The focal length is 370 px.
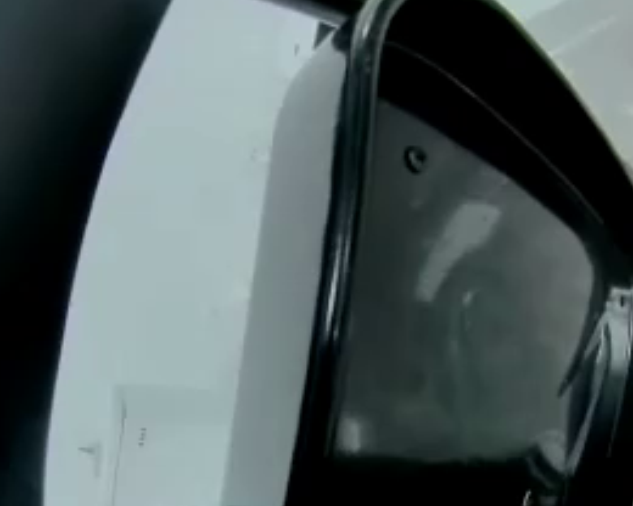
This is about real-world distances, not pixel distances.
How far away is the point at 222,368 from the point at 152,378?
21.8 cm

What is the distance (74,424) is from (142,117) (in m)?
0.882

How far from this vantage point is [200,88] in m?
0.849

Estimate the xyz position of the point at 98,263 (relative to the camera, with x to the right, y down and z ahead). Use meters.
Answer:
(-0.533, 0.010, 0.809)

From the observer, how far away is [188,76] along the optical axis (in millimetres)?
828

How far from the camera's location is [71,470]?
86.1 cm

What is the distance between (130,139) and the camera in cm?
79.2

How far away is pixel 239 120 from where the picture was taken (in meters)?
0.912

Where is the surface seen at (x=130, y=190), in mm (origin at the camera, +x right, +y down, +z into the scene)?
(-434, -163, 812)

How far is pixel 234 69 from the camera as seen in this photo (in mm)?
876

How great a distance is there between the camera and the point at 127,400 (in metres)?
0.625

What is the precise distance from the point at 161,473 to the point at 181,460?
5.3cm

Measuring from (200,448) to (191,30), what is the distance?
3.179ft

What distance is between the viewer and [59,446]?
0.834 m

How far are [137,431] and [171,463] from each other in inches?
4.85

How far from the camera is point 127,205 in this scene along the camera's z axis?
0.815m

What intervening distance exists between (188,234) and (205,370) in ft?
1.374

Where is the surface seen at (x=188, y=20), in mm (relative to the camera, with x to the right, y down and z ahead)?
(-273, -564, 798)
